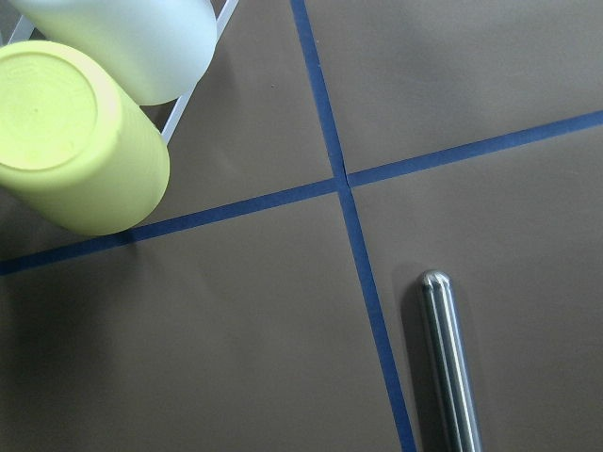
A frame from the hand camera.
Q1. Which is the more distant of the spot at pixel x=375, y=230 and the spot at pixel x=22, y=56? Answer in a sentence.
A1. The spot at pixel x=375, y=230 is the farther one.

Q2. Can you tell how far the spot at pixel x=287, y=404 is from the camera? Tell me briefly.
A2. Approximately 31 cm.

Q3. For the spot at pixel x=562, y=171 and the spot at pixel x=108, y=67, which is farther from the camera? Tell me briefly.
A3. The spot at pixel x=562, y=171.

